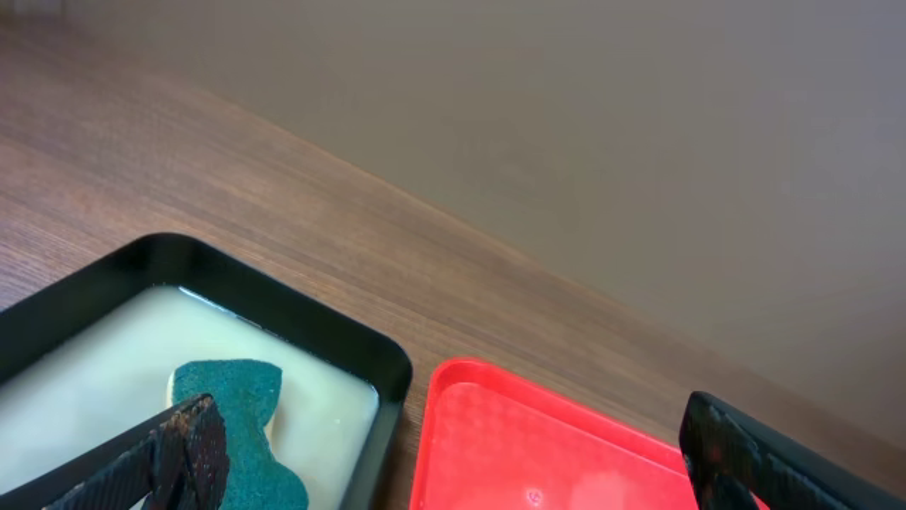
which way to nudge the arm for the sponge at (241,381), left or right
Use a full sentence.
Relative to the end effector, the sponge at (241,381) falls on the left.
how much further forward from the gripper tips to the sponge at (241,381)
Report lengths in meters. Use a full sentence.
The sponge at (241,381) lies ahead of the gripper tips, along the gripper axis, by 0.114 m.
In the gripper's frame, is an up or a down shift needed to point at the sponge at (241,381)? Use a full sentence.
In gripper coordinates, pointing straight at the sponge at (241,381) requires the gripper to move down.
